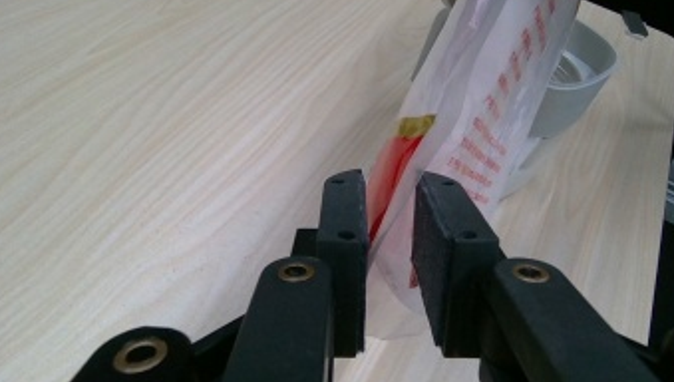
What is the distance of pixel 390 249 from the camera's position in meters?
0.106

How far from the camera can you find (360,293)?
3.28 inches

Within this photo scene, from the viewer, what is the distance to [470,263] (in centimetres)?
7.9

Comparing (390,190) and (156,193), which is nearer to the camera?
(390,190)

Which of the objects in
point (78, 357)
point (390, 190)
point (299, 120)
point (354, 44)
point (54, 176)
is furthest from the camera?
point (354, 44)

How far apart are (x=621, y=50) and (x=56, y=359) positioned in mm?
538

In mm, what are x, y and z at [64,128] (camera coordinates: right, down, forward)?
(-176, -40, 290)

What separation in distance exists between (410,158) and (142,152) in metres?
0.231

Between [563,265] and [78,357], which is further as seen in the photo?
[563,265]

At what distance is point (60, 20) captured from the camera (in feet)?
1.170

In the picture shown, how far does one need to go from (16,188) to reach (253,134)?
5.55 inches

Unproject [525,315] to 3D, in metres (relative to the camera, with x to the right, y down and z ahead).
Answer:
(0.028, 0.019, 0.063)

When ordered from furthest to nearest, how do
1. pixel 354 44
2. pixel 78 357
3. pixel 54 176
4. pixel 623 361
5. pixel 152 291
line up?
pixel 354 44 → pixel 54 176 → pixel 152 291 → pixel 78 357 → pixel 623 361

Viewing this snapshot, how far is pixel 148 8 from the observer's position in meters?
0.381

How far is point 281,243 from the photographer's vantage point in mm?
256

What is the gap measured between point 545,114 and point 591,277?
0.117 meters

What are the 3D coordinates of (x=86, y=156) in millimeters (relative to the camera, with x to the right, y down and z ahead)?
(-156, -21, 279)

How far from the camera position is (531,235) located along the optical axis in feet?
0.918

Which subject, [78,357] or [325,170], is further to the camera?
[325,170]

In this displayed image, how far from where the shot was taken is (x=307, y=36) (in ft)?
1.262

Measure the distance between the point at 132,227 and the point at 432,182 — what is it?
0.666 feet

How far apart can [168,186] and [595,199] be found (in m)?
0.296

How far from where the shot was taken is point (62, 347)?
20.9cm
